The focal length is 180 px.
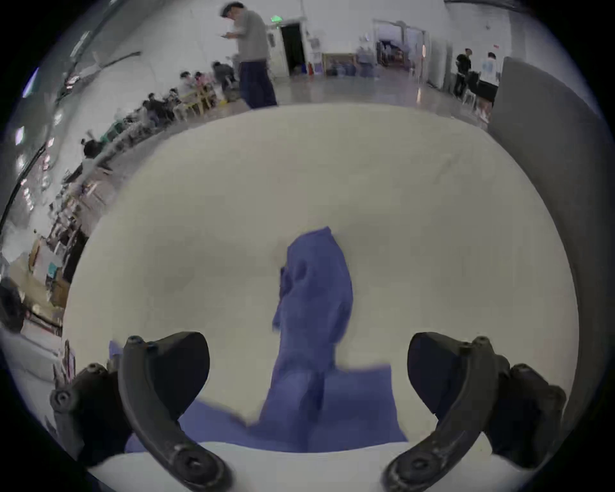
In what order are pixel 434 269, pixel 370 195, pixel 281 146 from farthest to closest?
pixel 281 146, pixel 370 195, pixel 434 269

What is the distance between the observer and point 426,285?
0.210 m

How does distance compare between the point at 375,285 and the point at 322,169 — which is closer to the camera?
the point at 375,285

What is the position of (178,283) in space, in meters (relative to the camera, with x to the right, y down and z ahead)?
(-0.224, 0.066, 0.260)

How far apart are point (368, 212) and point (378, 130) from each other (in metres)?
0.345

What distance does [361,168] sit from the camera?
346 millimetres

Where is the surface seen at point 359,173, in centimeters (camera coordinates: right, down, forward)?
(10.5, -14.6, 33.9)

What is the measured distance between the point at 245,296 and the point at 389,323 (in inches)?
7.60

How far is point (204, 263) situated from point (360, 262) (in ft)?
0.811

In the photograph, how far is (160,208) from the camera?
0.386m

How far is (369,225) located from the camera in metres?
0.271

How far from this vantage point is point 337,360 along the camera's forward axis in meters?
0.183

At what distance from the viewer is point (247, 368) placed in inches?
7.32

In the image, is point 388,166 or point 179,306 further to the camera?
point 388,166

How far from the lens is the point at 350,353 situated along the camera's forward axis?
0.186 meters

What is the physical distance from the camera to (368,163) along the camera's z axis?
0.355 m

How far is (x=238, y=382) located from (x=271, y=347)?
0.067m

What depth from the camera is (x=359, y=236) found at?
0.264 m

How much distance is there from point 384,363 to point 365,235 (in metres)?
0.178

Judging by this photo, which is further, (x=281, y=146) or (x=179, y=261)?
(x=281, y=146)

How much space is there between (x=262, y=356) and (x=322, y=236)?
183mm

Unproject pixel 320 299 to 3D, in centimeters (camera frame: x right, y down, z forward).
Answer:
(1.6, 6.7, 21.8)

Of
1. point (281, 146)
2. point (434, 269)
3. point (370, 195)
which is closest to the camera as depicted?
point (434, 269)
